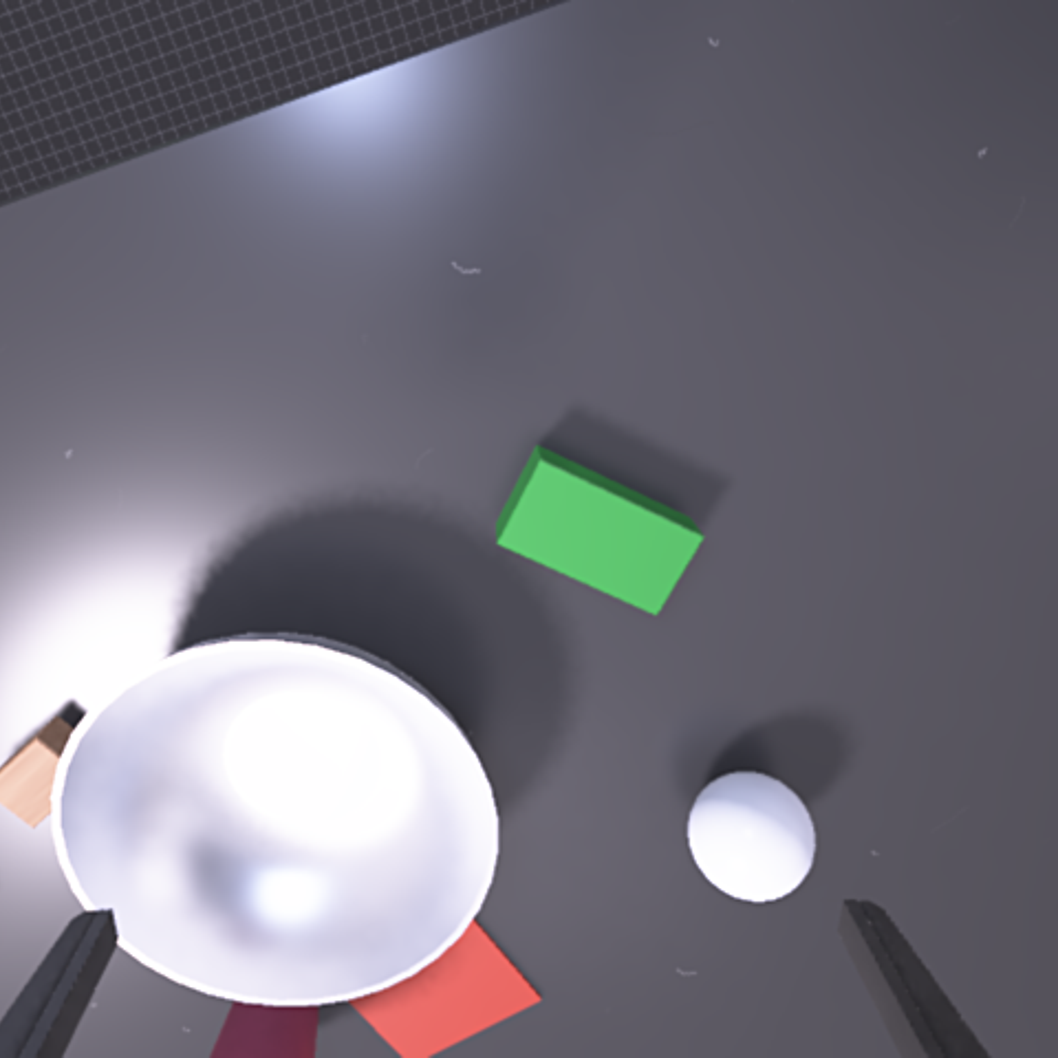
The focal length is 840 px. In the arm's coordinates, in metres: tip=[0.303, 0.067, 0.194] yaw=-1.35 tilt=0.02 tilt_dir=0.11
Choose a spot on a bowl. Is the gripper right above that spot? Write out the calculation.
Bowl: pixel (276, 818)
Where the gripper would land: (474, 432)
Error right in the image ≈ -0.101 m
Error up in the image ≈ -0.195 m
Image right, in the arm's axes = (cos(yaw), sin(yaw)) = (cos(-1.35), sin(-1.35)) = (0.219, -0.976)
Image up, in the arm's axes = (-sin(yaw), cos(yaw)) = (0.976, 0.219)
Move = error right × image right + error up × image up = -0.101 × (0.219, -0.976) + (-0.195) × (0.976, 0.219) = (-0.212, 0.056) m
Target = tip + move = (0.303, 0.067) + (-0.212, 0.056) = (0.091, 0.123) m
Distance to move = √((-0.212)² + 0.056²) = 0.219 m
Lined up (within 0.02 m)? 0.219 ≥ 0.02, so no
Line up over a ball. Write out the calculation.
Ball: pixel (752, 836)
Where the gripper would land: (474, 432)
Error right in the image ≈ 0.121 m
Error up in the image ≈ -0.172 m
Image right, in the arm's axes = (cos(yaw), sin(yaw)) = (cos(-1.35), sin(-1.35)) = (0.219, -0.976)
Image up, in the arm's axes = (-sin(yaw), cos(yaw)) = (0.976, 0.219)
Move = error right × image right + error up × image up = 0.121 × (0.219, -0.976) + (-0.172) × (0.976, 0.219) = (-0.141, -0.156) m
Target = tip + move = (0.303, 0.067) + (-0.141, -0.156) = (0.162, -0.089) m
Distance to move = √((-0.141)² + (-0.156)²) = 0.210 m
Lined up already (within 0.02 m)? 0.210 ≥ 0.02, so no
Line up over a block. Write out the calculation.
Block: pixel (596, 530)
Where the gripper would land: (474, 432)
Error right in the image ≈ 0.051 m
Error up in the image ≈ -0.035 m
Image right, in the arm's axes = (cos(yaw), sin(yaw)) = (cos(-1.35), sin(-1.35)) = (0.219, -0.976)
Image up, in the arm's axes = (-sin(yaw), cos(yaw)) = (0.976, 0.219)
Move = error right × image right + error up × image up = 0.051 × (0.219, -0.976) + (-0.035) × (0.976, 0.219) = (-0.023, -0.057) m
Target = tip + move = (0.303, 0.067) + (-0.023, -0.057) = (0.280, 0.010) m
Distance to move = √((-0.023)² + (-0.057)²) = 0.061 m
Lined up already (within 0.02 m)? 0.061 ≥ 0.02, so no
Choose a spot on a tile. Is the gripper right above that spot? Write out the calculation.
Tile: pixel (448, 997)
Where the gripper would land: (474, 432)
Error right in the image ≈ -0.018 m
Error up in the image ≈ -0.317 m
Image right, in the arm's axes = (cos(yaw), sin(yaw)) = (cos(-1.35), sin(-1.35)) = (0.219, -0.976)
Image up, in the arm's axes = (-sin(yaw), cos(yaw)) = (0.976, 0.219)
Move = error right × image right + error up × image up = -0.018 × (0.219, -0.976) + (-0.317) × (0.976, 0.219) = (-0.313, -0.052) m
Target = tip + move = (0.303, 0.067) + (-0.313, -0.052) = (-0.010, 0.015) m
Distance to move = √((-0.313)² + (-0.052)²) = 0.317 m
Lined up (within 0.02 m)? 0.317 ≥ 0.02, so no
